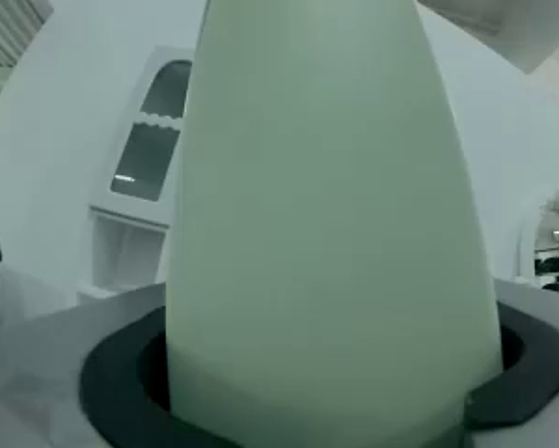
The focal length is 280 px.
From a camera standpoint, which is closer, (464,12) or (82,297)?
(82,297)

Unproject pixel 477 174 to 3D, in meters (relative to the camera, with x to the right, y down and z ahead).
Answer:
(0.940, -0.186, 1.135)

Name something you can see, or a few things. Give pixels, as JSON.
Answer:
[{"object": "slab", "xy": [334, 198]}]

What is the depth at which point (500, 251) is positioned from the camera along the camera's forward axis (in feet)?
3.561

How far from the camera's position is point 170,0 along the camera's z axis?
1.230m

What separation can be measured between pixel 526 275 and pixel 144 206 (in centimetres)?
152.3

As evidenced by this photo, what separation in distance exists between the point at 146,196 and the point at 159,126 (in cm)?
23.4

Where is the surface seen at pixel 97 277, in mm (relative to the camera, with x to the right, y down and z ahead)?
(-589, 199, 903)

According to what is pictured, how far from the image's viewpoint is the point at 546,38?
10.867 ft

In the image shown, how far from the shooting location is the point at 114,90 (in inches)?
43.99

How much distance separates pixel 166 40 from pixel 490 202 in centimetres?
179.3

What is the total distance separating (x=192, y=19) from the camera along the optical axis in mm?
1213

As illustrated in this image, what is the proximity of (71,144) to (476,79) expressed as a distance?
2.092 m

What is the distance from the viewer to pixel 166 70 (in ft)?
2.945

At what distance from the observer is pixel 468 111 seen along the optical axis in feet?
3.892

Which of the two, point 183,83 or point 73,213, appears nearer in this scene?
point 183,83

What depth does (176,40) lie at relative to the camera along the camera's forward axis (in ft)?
3.901
